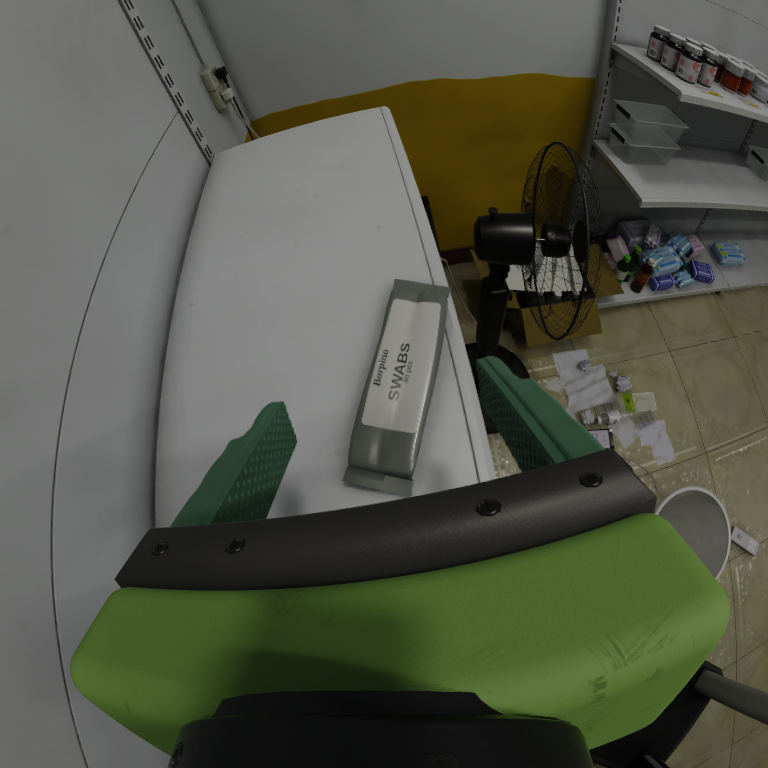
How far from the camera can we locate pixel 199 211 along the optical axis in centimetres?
44.9

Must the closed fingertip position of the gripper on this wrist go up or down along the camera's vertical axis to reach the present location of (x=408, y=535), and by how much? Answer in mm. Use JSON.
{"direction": "down", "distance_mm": 18}

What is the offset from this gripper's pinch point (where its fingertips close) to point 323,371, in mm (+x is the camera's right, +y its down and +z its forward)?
(-50, -19, 132)

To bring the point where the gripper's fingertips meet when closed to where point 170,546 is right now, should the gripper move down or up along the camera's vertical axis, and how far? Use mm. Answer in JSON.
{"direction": "down", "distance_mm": 27}

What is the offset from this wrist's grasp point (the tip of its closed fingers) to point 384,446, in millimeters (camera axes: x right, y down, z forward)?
(1, 36, 85)

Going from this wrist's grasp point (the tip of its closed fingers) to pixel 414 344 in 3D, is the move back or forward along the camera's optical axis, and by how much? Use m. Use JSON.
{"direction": "forward", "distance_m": 0.112}

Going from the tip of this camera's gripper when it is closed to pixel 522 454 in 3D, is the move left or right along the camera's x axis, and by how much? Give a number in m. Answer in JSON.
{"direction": "right", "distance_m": 0.046}

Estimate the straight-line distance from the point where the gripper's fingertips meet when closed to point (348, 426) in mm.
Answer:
116

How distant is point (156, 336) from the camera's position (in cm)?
35.1

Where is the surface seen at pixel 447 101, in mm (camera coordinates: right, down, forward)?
(207, -921, 1004)

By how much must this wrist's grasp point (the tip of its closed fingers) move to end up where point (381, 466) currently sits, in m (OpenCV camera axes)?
(-0.001, 0.049, 0.081)

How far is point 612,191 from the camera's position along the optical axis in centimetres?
132.0

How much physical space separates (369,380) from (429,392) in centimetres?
4.7

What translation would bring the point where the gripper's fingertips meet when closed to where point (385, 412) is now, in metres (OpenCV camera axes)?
(0.002, 0.012, 0.094)

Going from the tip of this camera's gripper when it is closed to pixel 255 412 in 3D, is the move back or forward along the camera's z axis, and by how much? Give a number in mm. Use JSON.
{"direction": "forward", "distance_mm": 127}

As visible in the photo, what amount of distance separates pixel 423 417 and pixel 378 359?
5.9 centimetres

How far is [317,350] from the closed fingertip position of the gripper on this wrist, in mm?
157

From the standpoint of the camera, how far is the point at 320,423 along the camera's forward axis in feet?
0.985

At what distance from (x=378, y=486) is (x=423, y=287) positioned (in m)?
0.173

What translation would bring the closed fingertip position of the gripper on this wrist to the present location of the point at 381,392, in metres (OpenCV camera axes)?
(-0.001, -0.003, 0.100)
